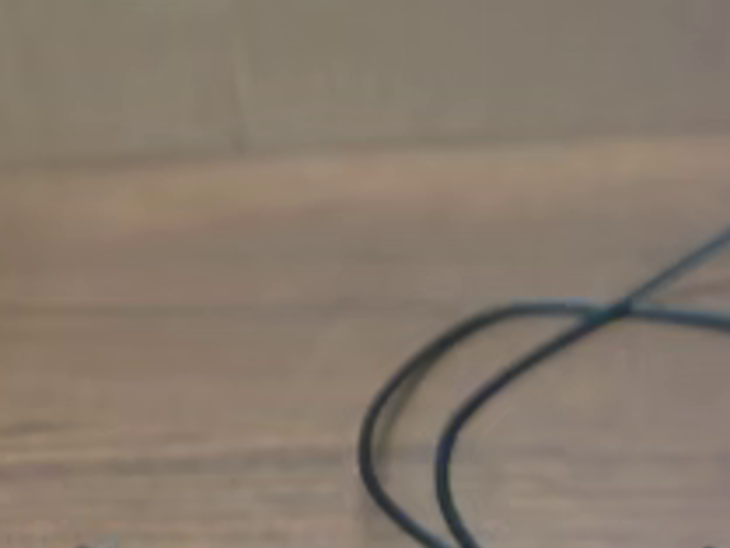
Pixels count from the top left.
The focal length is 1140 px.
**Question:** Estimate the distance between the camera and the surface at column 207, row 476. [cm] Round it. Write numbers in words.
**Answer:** forty-three centimetres

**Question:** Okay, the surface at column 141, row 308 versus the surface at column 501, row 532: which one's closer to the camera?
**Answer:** the surface at column 501, row 532

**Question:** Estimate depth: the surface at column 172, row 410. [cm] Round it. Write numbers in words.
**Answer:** forty-seven centimetres

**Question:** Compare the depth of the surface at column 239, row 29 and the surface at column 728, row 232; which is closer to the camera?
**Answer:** the surface at column 728, row 232

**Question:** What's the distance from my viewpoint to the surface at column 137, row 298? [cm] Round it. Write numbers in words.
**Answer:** fifty-five centimetres

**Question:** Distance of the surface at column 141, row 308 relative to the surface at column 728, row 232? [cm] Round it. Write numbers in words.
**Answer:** twenty-seven centimetres

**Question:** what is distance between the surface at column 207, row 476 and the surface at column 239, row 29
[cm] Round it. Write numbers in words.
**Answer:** thirty centimetres

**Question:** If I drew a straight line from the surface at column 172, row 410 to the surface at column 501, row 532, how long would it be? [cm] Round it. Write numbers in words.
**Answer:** fourteen centimetres

